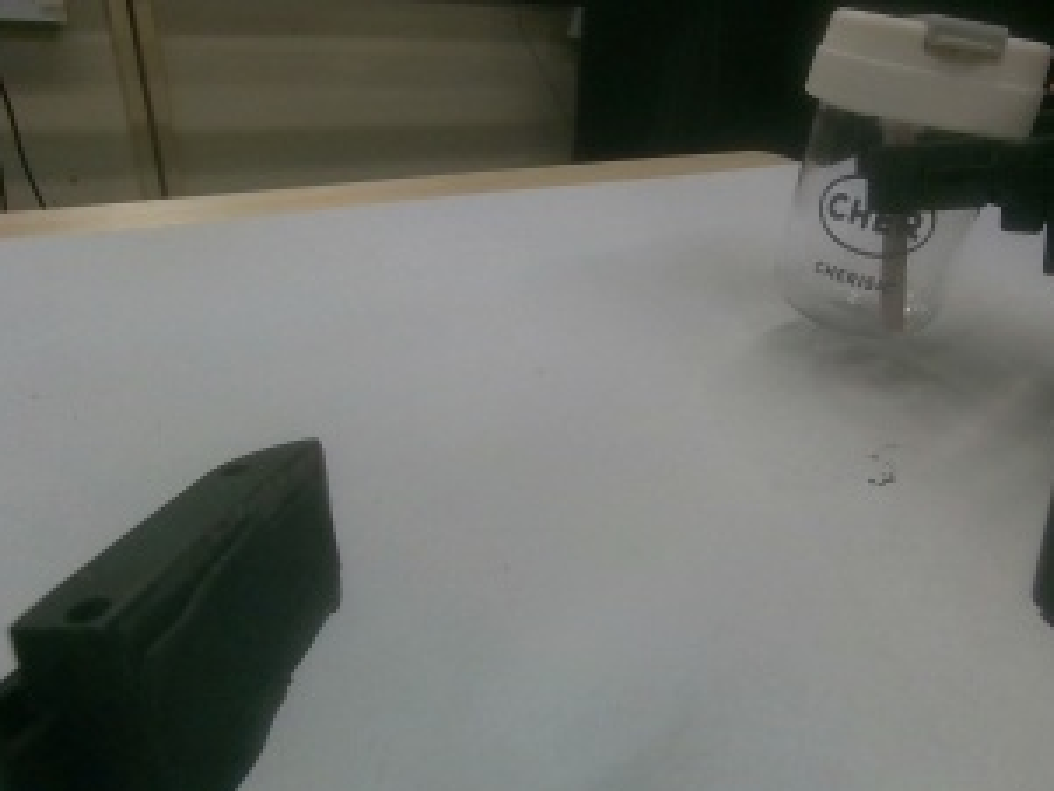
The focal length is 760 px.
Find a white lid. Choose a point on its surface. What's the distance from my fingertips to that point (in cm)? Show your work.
Where the fingertips would meet: pixel (674, 470), depth: about 11.4 cm
White lid: pixel (926, 68), depth: about 25.4 cm
Ahead = object depth - fingertip depth = 25.4 - 11.4 = 14.0 cm
Right of the fingertips: about 9.7 cm
Down from the fingertips: about -12.6 cm
Straight-line distance = sqrt(ahead^2 + right^2 + down^2) = sqrt(14.0^2 + 9.7^2 + (-12.6)^2) = 21.2 cm
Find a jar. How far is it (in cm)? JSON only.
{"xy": [884, 246], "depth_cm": 29.4}
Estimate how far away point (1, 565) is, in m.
0.19
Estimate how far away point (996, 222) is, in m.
0.57
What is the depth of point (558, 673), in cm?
18.0
